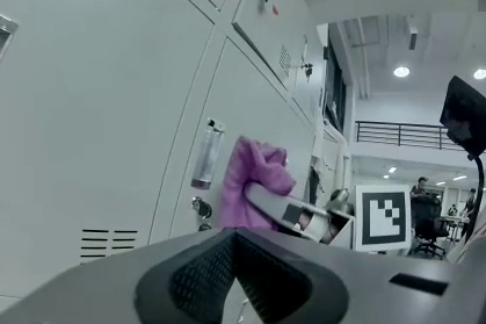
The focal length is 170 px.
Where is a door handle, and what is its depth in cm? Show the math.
Location: (207, 153)
Opposite edges: (199, 188), (216, 122)
Apparent size = √((216 - 199)² + (188 - 122)²) = 68 px
Physical size ≈ 10.8 cm
Distance from the camera = focal length × physical size / apparent size = 170 × 10.8 / 68 = 27.0 cm
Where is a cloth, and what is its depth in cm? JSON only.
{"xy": [238, 178], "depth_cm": 21.2}
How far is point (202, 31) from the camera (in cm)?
23.6
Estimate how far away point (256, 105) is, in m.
0.362
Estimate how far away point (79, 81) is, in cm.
13.1
